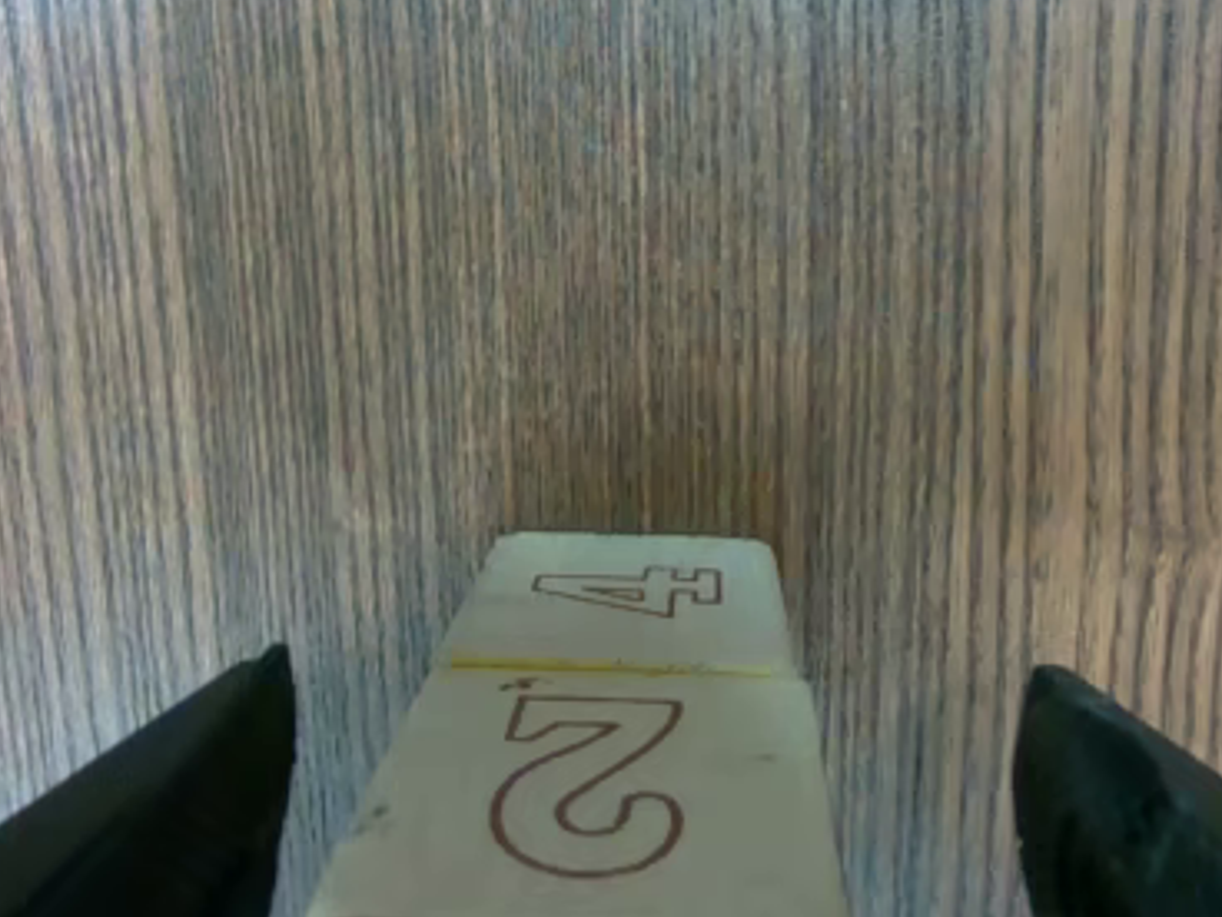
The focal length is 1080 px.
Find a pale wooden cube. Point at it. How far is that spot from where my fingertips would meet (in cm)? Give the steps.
Where the fingertips would meet: at (651, 718), depth ≈ 9.5 cm
Pale wooden cube: at (586, 795), depth ≈ 6.9 cm
Ahead = object depth - fingertip depth = 6.9 - 9.5 = -2.6 cm
Right of the fingertips ≈ -0.4 cm
Down from the fingertips ≈ -0.5 cm
Distance = √(ahead² + right² + down²) = √((-2.6)² + (-0.4)² + (-0.5)²) = 2.7 cm
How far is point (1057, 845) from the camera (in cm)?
8.5
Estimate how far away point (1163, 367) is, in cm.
11.1
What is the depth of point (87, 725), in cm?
12.3
